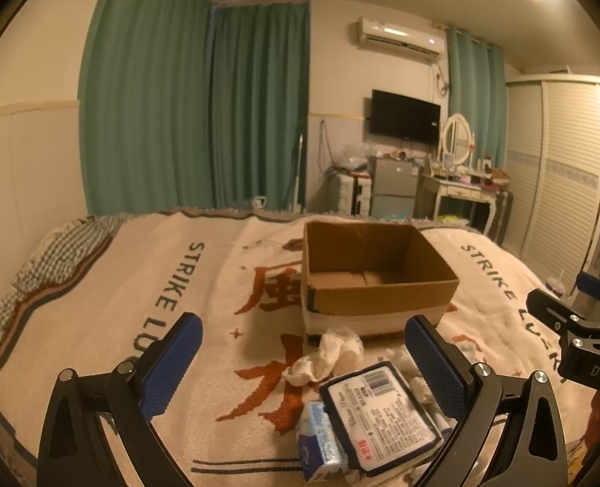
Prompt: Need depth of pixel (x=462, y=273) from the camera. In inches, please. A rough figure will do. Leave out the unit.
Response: 18

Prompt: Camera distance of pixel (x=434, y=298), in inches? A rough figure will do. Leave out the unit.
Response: 12

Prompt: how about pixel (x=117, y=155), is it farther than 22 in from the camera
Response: Yes

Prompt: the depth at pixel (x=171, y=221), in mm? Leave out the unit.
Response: 644

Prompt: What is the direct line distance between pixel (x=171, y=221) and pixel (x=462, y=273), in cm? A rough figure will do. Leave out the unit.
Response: 78

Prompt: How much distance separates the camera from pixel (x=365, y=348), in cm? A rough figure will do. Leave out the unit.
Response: 31

